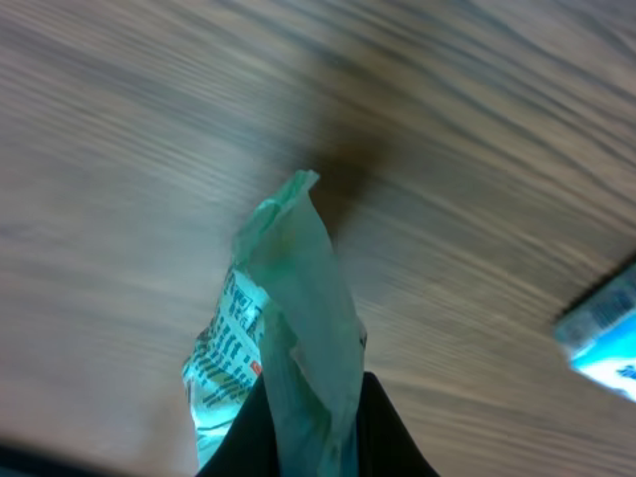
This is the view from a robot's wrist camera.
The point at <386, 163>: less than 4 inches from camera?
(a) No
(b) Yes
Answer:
a
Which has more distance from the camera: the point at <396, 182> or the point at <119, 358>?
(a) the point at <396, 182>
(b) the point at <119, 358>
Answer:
b
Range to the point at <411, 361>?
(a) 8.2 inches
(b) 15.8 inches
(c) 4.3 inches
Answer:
a
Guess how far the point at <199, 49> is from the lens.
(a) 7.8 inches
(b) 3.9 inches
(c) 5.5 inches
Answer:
c
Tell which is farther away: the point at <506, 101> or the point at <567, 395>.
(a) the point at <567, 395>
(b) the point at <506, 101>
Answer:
a
